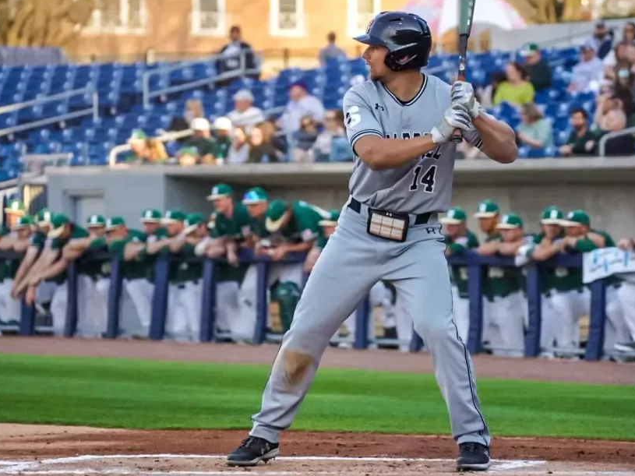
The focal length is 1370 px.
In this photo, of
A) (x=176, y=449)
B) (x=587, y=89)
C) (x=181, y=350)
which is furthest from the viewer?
(x=587, y=89)

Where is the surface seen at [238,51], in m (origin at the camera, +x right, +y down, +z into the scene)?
(-1.35, -3.19, 23.55)

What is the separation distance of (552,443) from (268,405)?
6.19ft

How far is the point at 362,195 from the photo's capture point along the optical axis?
5949mm

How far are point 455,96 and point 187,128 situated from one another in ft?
51.2

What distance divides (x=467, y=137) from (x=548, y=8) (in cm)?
2869

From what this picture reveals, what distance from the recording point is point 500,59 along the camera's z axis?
20.1 meters

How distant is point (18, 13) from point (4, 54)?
8.15 meters

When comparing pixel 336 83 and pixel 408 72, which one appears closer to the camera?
pixel 408 72

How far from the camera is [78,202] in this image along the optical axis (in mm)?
20022

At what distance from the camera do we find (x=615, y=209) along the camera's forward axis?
1763cm

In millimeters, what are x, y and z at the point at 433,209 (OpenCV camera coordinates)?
(504, -122, 5937)

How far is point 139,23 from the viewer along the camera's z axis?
149ft

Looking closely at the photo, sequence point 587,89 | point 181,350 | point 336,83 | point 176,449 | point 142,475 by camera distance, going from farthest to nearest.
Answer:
point 336,83, point 587,89, point 181,350, point 176,449, point 142,475

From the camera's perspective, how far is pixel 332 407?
9136 millimetres

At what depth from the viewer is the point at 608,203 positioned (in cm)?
1768

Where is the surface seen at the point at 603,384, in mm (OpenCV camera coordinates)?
(2297, 1177, 10951)

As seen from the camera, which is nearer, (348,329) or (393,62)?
(393,62)

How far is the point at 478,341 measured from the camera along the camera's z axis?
13.7 m

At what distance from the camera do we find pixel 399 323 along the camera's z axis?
1436 cm

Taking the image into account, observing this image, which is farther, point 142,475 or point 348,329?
point 348,329

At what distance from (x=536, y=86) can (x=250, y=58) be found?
22.8 feet

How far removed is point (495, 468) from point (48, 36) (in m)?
33.6
